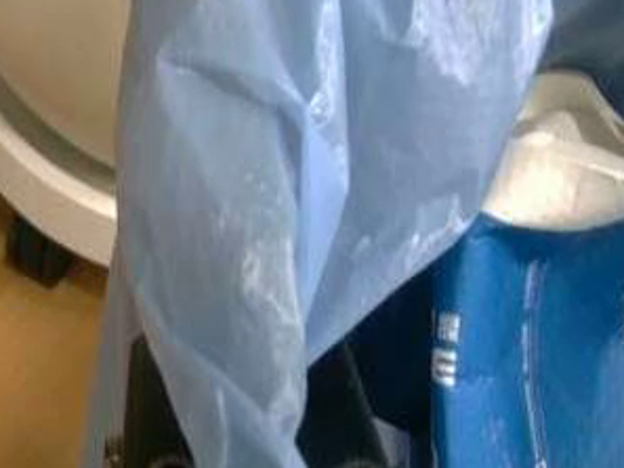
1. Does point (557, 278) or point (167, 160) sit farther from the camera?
point (557, 278)
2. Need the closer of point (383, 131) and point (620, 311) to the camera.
point (383, 131)
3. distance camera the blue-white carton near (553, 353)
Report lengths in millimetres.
205 mm
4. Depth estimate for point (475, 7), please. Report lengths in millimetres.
120 mm
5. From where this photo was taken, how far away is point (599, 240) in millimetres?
197 mm
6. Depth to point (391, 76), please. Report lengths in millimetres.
115 mm
